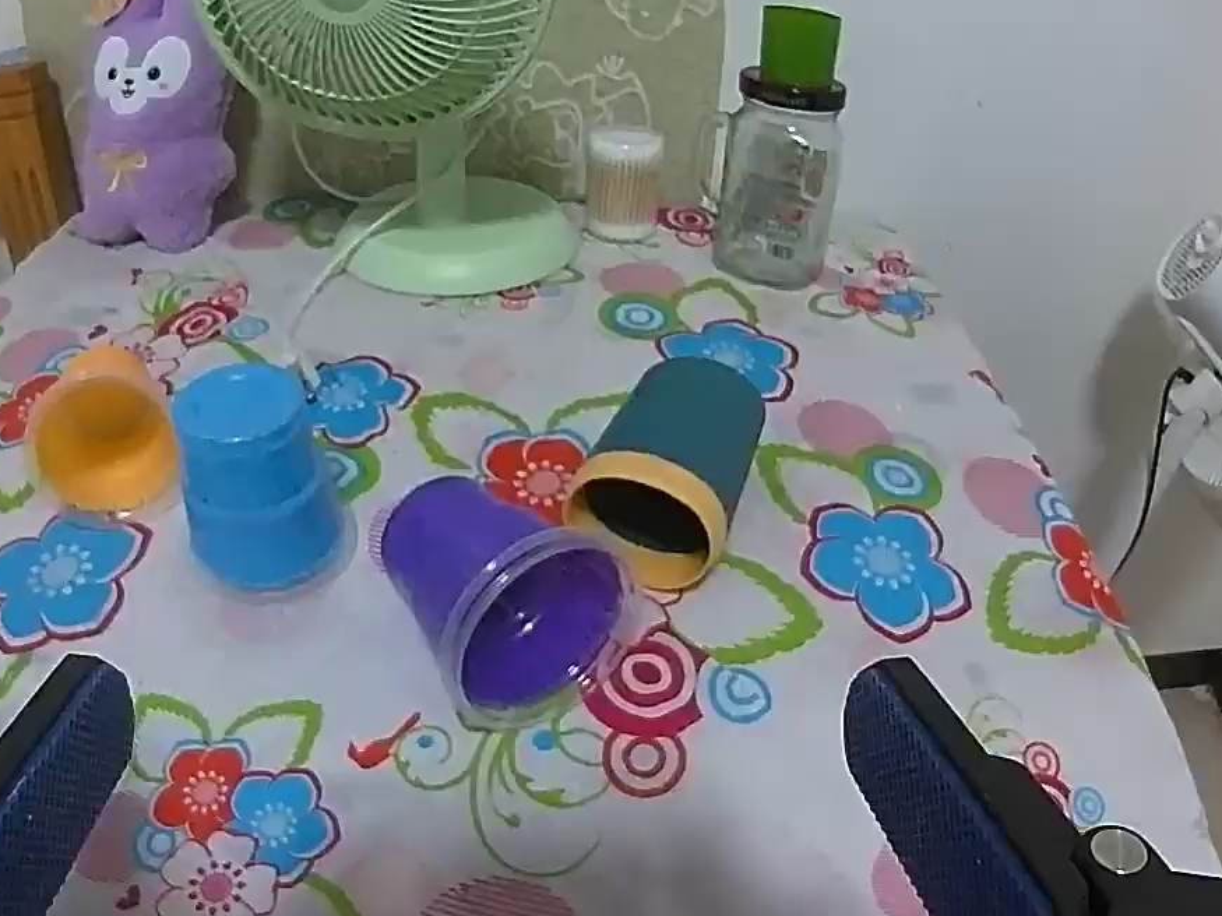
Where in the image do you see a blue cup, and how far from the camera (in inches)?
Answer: (254, 483), 12.4 inches
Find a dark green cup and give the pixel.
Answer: (669, 476)
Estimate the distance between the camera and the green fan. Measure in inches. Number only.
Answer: 16.4
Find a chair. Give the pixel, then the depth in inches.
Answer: no chair in view
